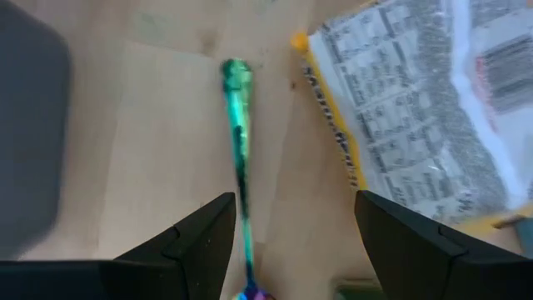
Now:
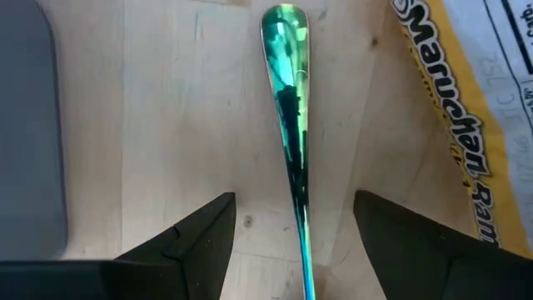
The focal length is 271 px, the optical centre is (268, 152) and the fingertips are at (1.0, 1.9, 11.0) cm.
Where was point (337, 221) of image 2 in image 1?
[270, 208]
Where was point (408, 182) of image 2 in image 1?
[315, 180]
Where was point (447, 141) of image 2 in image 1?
[337, 149]
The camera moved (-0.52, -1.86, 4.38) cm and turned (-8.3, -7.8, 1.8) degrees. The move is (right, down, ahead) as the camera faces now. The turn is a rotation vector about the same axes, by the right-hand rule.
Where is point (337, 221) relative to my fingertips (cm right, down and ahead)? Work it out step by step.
In image 1: (270, 208)
Lens distortion: small
With the camera's turn undone = (270, 208) rotated by (8.3, 7.8, -1.8) degrees = (308, 168)
Disparity in y = 168 − 221 = -53 px
Pixels from centre = 168 − 152 = 16 px
Depth = (focal length × move down − pixels from centre × move ahead) ÷ disparity = (271 × (-1.86) − 16 × 4.38) ÷ (-53) = (-504.06 − 70.08) ÷ (-53) = -574.14 ÷ (-53) = 10.8 cm
Right of the camera = (x − centre x) × depth ÷ focal length = (337 − 268) × 10.8 ÷ 271 = 2.7 cm
Down from the camera = (y − centre y) × depth ÷ focal length = (221 − 152) × 10.8 ÷ 271 = 2.7 cm
From the fingertips = (right, down, depth) − fingertips = (2.7, 2.7, 10.8) − (1.0, 1.9, 11.0) = (1.7, 0.8, -0.2) cm
Between the fingers? yes
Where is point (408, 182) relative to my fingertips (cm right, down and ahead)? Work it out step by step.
In image 1: (315, 180)
Lens distortion: small
With the camera's turn undone = (315, 180) rotated by (8.3, 7.8, -1.8) degrees = (354, 139)
Disparity in x = 354 − 408 = -54 px
Pixels from centre = 354 − 268 = 86 px
Depth = (focal length × move right − pixels from centre × move ahead) ÷ disparity = (271 × (-0.52) − 86 × 4.38) ÷ (-54) = (-140.92 − 376.68) ÷ (-54) = -517.6 ÷ (-54) = 9.6 cm
Right of the camera = (x − centre x) × depth ÷ focal length = (408 − 268) × 9.6 ÷ 271 = 5.0 cm
Down from the camera = (y − centre y) × depth ÷ focal length = (182 − 152) × 9.6 ÷ 271 = 1.1 cm
From the fingertips = (right, down, depth) − fingertips = (5.0, 1.1, 9.6) − (1.0, 1.9, 11.0) = (4.0, -0.8, -1.4) cm
Between the fingers? maybe
